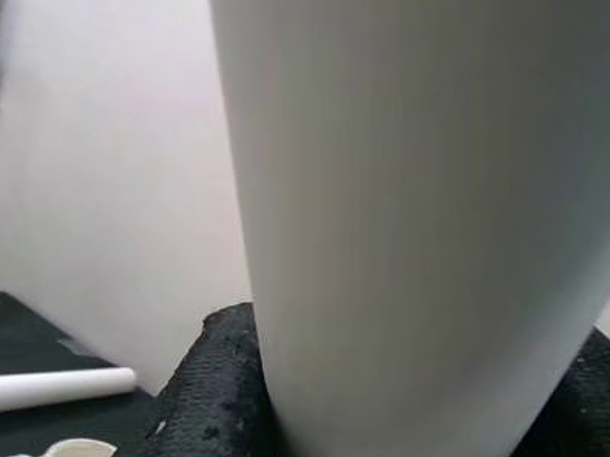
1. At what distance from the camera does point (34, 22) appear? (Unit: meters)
That's 0.860 meters.
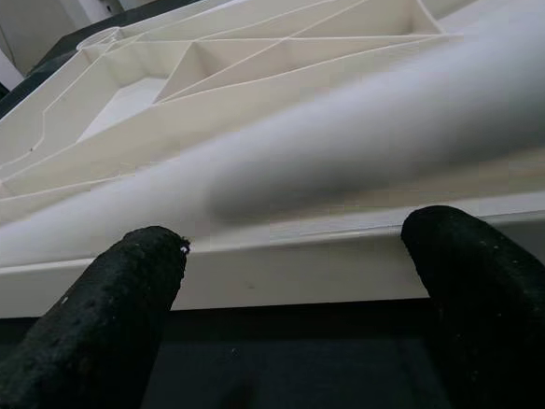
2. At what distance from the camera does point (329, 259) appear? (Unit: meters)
That's 0.111 meters.
